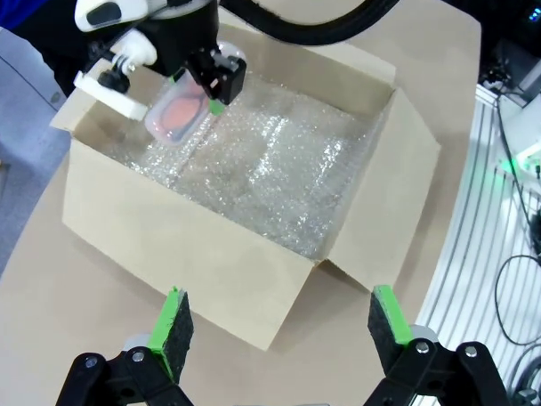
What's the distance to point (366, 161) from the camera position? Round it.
0.35 m
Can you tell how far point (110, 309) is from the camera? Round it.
0.39 m
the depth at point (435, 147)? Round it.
0.42 m
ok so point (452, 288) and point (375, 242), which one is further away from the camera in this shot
point (452, 288)
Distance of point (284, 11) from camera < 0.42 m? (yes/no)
no
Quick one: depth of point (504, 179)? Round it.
0.63 m
